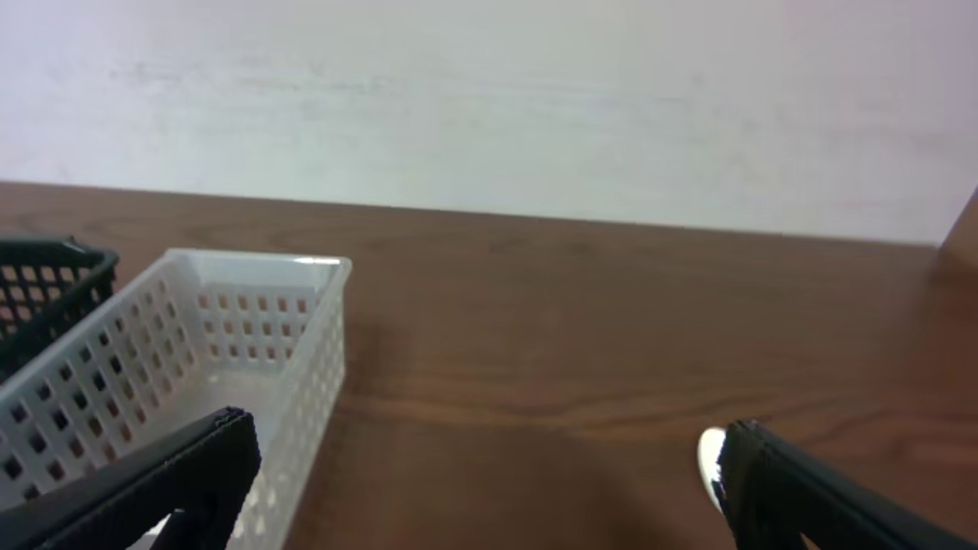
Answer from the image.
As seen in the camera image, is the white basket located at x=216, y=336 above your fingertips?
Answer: yes
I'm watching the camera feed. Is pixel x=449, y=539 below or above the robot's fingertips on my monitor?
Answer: below
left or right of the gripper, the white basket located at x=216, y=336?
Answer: left
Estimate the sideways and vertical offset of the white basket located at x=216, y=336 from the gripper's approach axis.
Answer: left: 19.6 cm and down: 11.9 cm
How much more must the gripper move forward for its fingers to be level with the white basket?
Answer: 23.2 cm
